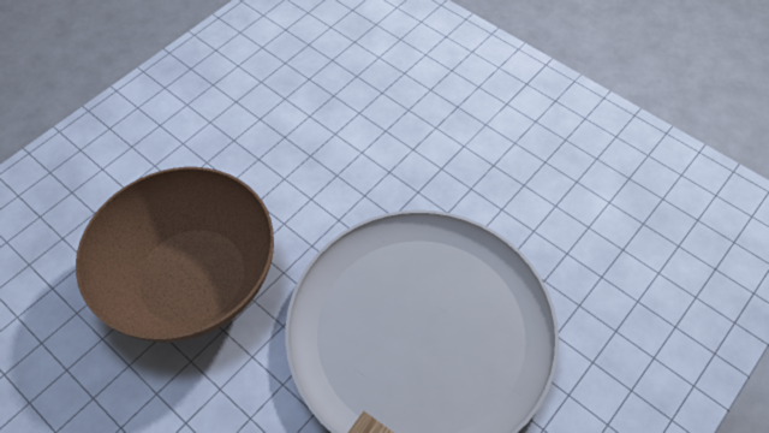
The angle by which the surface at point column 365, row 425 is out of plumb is 90°.
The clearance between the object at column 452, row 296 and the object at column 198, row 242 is 3.5 cm.
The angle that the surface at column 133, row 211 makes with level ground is 61°.
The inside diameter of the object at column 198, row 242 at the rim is 18.8 cm.
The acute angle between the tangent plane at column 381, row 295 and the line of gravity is 90°.
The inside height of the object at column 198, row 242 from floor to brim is 6.3 cm.
